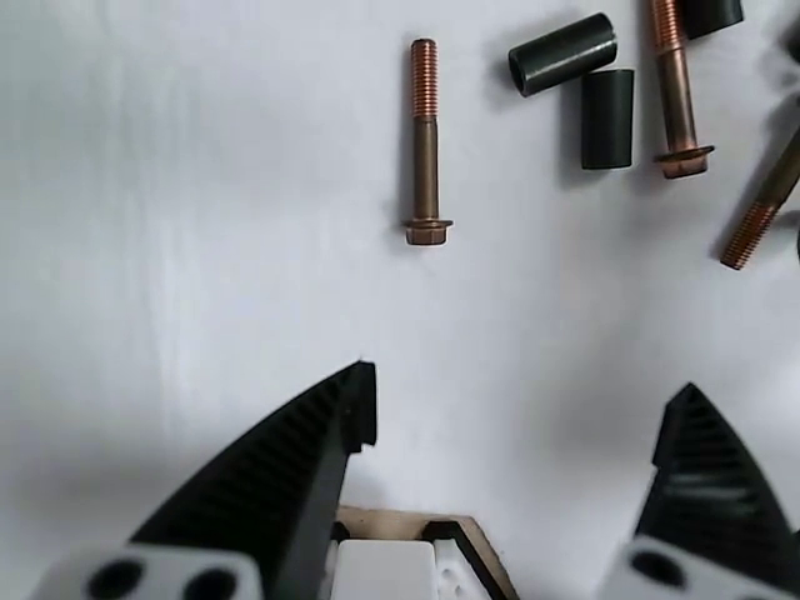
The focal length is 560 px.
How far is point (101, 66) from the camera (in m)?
0.210
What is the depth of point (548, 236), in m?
0.227
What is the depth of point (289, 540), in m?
0.082
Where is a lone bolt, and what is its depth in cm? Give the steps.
Pixel: (426, 139)
Endpoints: (428, 39), (428, 245)
Size in pixels = 245 - 39 = 206 px
Real size ≈ 7.5 cm
Distance from the camera = focal length × real size / size in pixels = 560 × 7.5 / 206 = 20.4 cm
